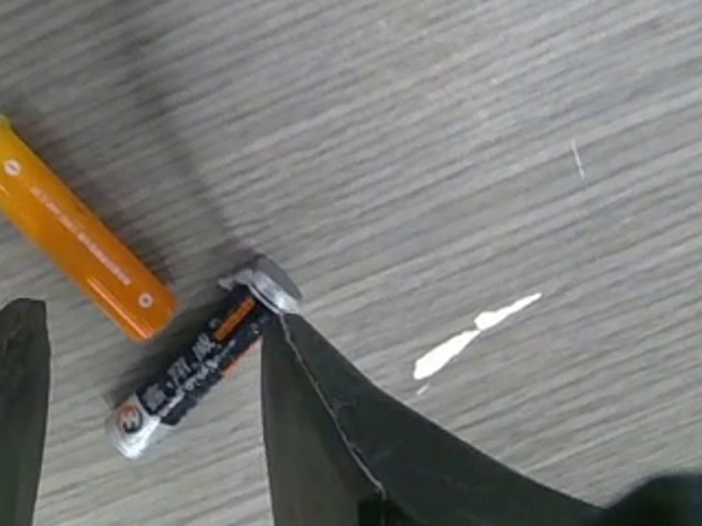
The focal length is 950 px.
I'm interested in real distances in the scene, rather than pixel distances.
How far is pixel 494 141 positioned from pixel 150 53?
5.9 centimetres

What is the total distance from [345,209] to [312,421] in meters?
0.067

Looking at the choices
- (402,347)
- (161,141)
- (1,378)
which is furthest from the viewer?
(402,347)

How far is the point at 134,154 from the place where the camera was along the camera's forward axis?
0.493 ft

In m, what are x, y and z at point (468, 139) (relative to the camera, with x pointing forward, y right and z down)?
(0.163, 0.018, -0.021)

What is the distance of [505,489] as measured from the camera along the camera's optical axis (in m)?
0.084

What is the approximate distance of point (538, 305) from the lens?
0.594 feet

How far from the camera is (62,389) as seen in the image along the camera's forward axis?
0.167 m

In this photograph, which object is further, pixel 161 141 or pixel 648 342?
pixel 648 342

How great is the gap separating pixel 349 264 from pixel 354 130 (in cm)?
2.5

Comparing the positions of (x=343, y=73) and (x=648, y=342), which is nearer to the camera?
(x=343, y=73)

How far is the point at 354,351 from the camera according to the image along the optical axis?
0.580 ft

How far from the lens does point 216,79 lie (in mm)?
148

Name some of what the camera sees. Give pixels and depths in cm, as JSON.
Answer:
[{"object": "dark battery", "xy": [191, 362], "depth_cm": 16.3}, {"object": "orange battery", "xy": [66, 229], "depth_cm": 14.4}]

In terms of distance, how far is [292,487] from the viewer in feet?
0.378

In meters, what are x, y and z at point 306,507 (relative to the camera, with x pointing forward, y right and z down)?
(0.105, -0.005, 0.026)

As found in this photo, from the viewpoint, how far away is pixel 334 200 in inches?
6.39

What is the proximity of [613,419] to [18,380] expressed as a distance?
4.84 inches
